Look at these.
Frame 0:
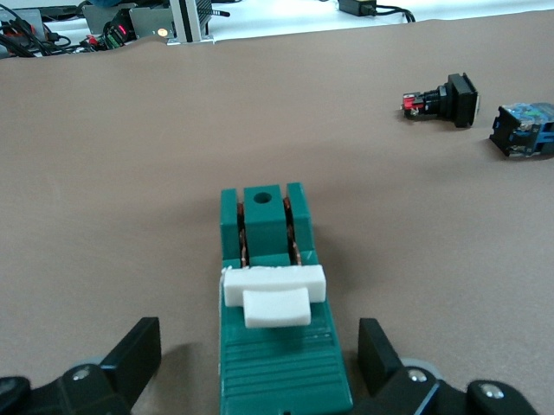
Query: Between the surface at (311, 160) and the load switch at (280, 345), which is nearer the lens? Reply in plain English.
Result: The load switch at (280, 345) is in front.
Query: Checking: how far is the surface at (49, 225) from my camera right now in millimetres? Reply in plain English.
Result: Roughly 226mm.
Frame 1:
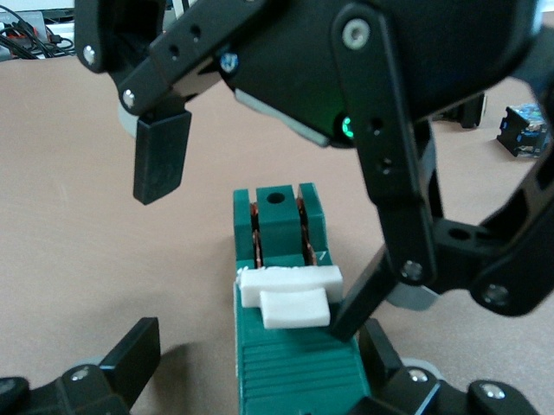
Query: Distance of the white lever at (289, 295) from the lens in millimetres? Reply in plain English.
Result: Approximately 121mm.
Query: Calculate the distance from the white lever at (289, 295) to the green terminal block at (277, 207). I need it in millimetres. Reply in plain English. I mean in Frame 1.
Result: About 47mm apart.
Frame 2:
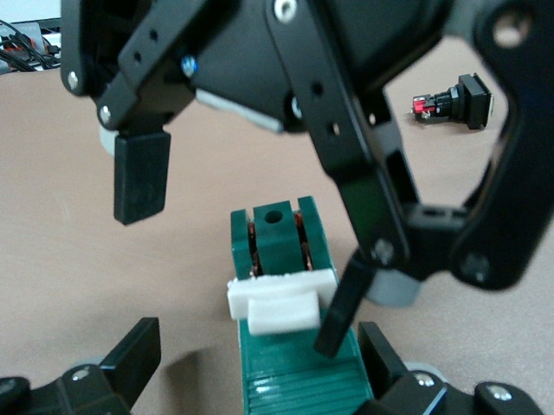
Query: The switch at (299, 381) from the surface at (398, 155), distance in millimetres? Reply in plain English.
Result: My estimate is 83mm.
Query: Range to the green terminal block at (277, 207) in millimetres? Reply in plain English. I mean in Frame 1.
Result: It's 155mm away.
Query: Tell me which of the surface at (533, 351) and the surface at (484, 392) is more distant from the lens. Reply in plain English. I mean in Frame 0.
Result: The surface at (533, 351) is further.
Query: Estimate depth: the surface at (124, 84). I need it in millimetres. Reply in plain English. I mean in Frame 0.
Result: Close to 446mm.
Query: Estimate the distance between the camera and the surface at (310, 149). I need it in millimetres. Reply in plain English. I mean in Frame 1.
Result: About 290mm.
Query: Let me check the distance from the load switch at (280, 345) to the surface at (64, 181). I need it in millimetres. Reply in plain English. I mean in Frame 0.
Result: Roughly 240mm.
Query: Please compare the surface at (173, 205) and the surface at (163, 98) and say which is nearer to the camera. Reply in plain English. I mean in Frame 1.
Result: Closer: the surface at (163, 98)
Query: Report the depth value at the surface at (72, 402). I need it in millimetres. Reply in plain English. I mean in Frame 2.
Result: 91mm from the camera.
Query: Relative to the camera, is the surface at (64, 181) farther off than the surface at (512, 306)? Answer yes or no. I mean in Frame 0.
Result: Yes
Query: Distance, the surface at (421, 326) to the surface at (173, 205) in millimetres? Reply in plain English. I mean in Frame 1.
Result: They're about 173mm apart.
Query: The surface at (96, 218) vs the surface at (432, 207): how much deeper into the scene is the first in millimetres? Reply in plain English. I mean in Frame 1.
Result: Just about 124mm.
